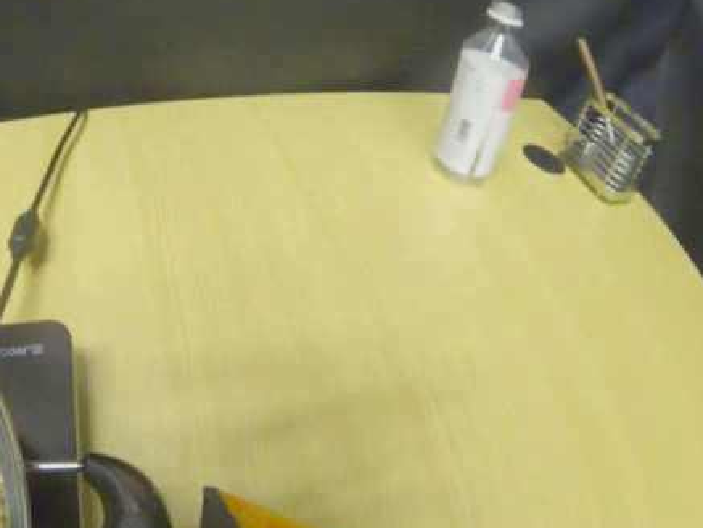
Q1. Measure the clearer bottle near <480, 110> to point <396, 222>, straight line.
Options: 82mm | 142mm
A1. 142mm

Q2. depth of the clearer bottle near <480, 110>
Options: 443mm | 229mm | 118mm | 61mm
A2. 443mm

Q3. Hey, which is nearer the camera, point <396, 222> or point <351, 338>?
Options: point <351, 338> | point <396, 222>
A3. point <351, 338>

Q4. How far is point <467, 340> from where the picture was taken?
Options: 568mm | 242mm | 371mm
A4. 371mm

